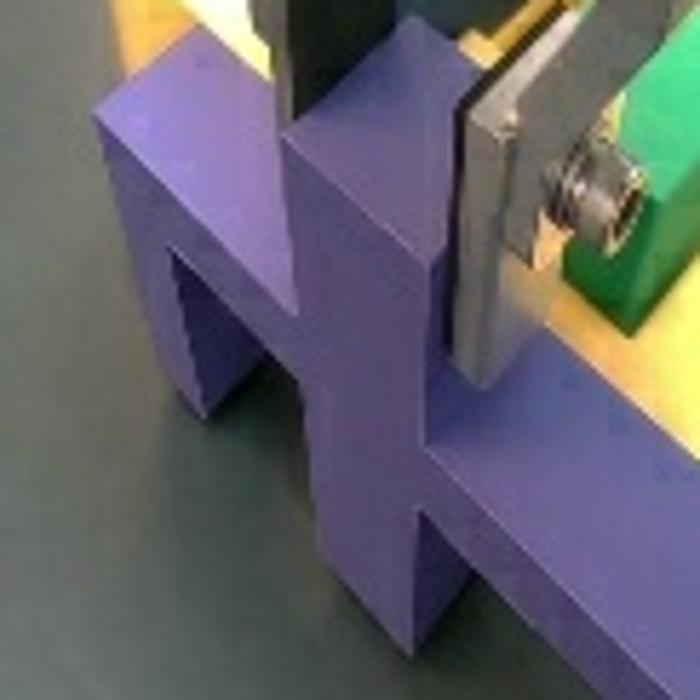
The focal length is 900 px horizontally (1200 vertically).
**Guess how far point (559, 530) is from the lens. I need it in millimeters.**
Estimated at 149 mm.

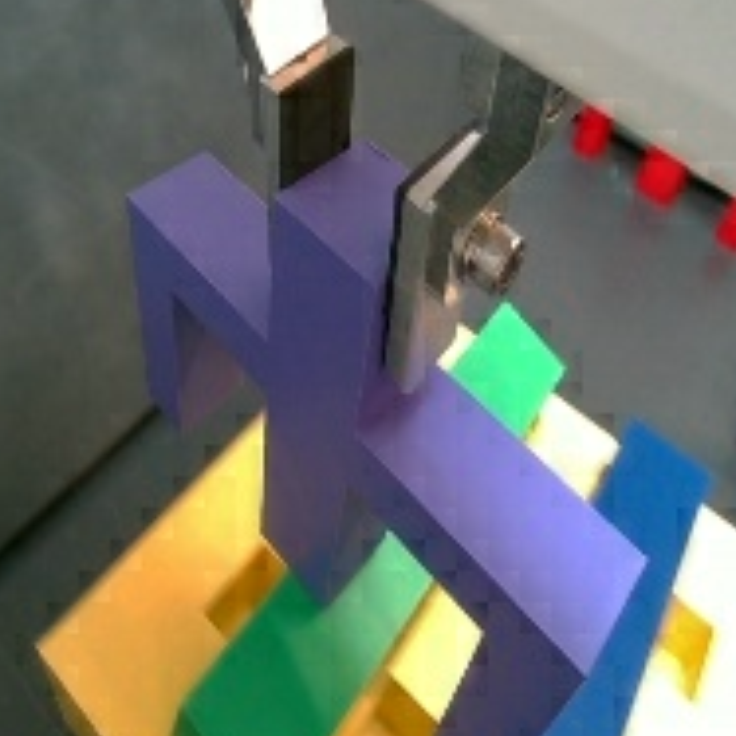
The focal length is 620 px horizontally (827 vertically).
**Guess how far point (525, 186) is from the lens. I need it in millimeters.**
Estimated at 545 mm.

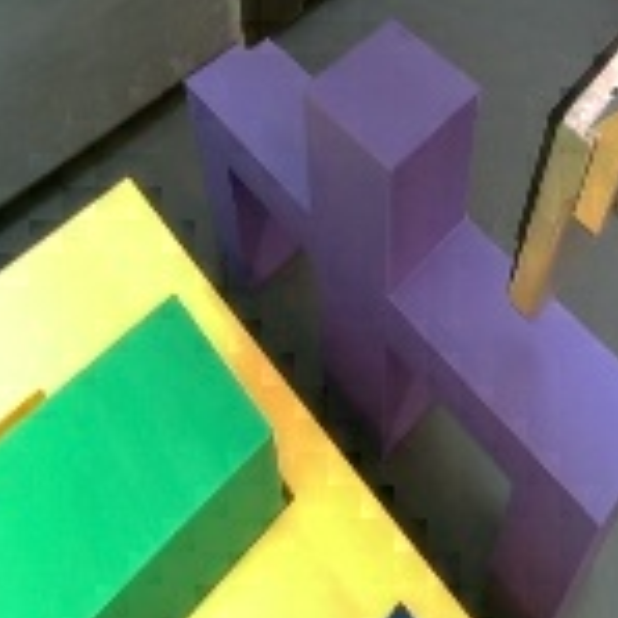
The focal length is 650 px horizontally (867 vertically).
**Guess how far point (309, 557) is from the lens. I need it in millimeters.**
Estimated at 148 mm.

